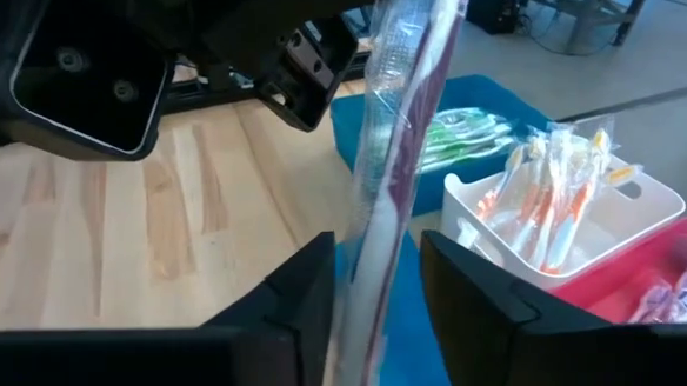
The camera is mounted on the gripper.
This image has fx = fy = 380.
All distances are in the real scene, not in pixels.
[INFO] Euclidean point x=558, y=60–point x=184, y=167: 309.5 centimeters
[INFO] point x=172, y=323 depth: 34.0 centimeters
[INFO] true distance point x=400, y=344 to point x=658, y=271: 26.9 centimeters
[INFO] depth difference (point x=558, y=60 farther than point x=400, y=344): 249.1 centimeters
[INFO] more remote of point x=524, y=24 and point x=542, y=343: Point x=524, y=24
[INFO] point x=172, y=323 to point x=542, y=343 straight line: 35.0 centimeters
